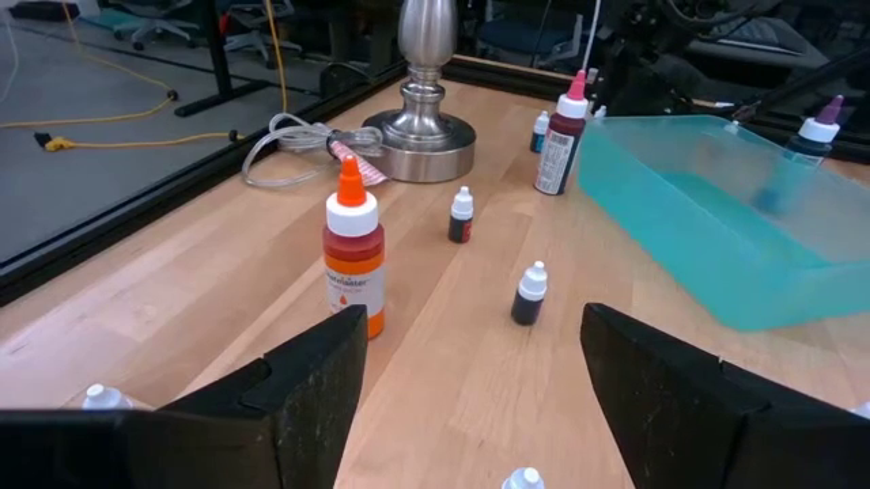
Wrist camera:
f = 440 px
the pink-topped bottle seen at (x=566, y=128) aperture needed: 31 millimetres
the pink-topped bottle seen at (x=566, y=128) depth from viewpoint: 412 millimetres
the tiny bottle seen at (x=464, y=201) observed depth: 358 millimetres
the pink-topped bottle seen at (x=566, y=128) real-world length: 120 millimetres
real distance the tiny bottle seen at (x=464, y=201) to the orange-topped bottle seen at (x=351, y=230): 145 millimetres
